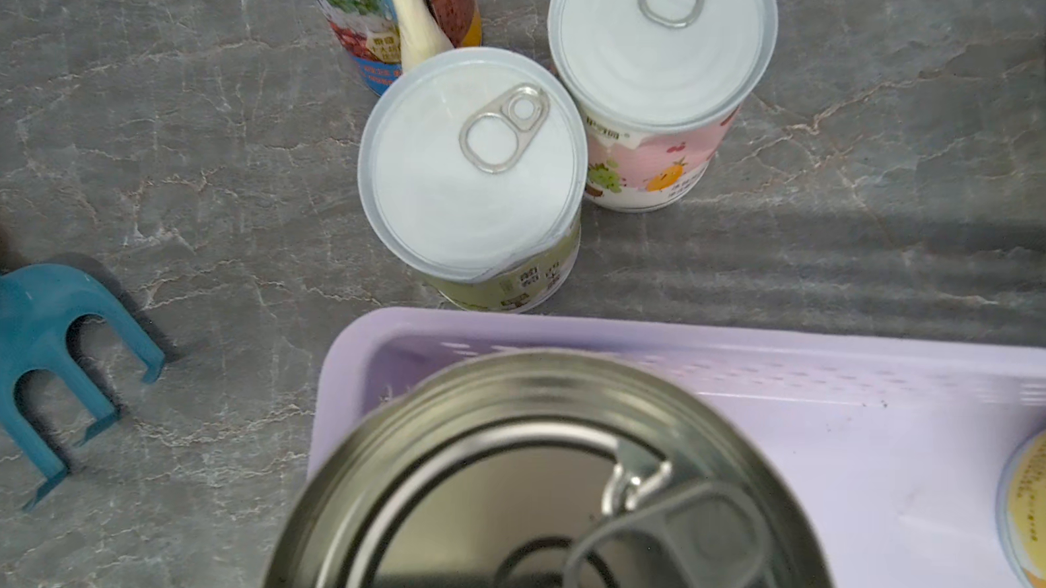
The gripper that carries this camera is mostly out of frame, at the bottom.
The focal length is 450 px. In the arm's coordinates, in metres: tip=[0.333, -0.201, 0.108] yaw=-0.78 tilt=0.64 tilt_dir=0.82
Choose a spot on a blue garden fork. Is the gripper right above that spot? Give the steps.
Blue garden fork: pixel (26, 305)
Where the gripper would land: (540, 498)
Offset right in the image ≈ -0.233 m
Offset up in the image ≈ 0.079 m
Image right, in the arm's axes = (cos(yaw), sin(yaw)) = (cos(-0.78), sin(-0.78)) = (0.711, -0.703)
Image up, in the arm's axes = (-sin(yaw), cos(yaw)) = (0.703, 0.711)
Move = offset right * image right + offset up * image up = -0.233 * (0.711, -0.703) + 0.079 * (0.703, 0.711) = (-0.110, 0.220) m
Target = tip + move = (0.333, -0.201) + (-0.110, 0.220) = (0.223, 0.019) m
Distance to move = sqrt((-0.110)^2 + 0.220^2) = 0.246 m
Lined up (within 0.02 m)? 0.246 >= 0.02, so no
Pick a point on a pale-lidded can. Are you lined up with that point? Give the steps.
Pale-lidded can: pixel (664, 11)
Where the gripper would land: (540, 498)
Offset right in the image ≈ 0.043 m
Offset up in the image ≈ 0.157 m
Image right, in the arm's axes = (cos(yaw), sin(yaw)) = (cos(-0.78), sin(-0.78)) = (0.711, -0.703)
Image up, in the arm's axes = (-sin(yaw), cos(yaw)) = (0.703, 0.711)
Move = offset right * image right + offset up * image up = 0.043 * (0.711, -0.703) + 0.157 * (0.703, 0.711) = (0.141, 0.081) m
Target = tip + move = (0.333, -0.201) + (0.141, 0.081) = (0.474, -0.120) m
Distance to move = sqrt(0.141^2 + 0.081^2) = 0.163 m
Lined up (within 0.02 m)? 0.163 >= 0.02, so no
